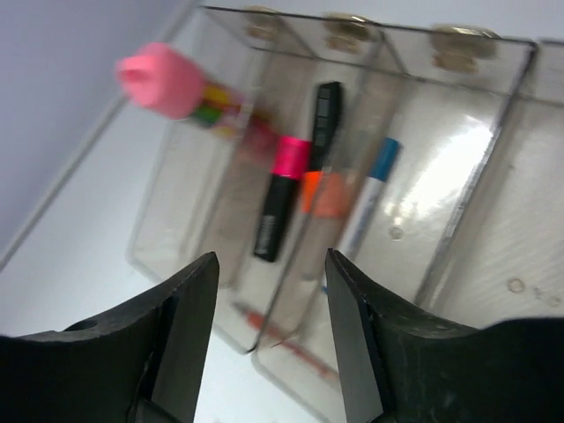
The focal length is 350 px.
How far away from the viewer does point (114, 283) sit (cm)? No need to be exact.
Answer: 42 cm
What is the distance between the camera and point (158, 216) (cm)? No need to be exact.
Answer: 33 cm
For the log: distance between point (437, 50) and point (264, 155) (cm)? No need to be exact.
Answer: 15 cm
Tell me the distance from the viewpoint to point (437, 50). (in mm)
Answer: 203 mm
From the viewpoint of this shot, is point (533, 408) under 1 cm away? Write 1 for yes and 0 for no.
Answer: 0
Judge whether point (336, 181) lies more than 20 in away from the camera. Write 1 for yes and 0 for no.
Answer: 0
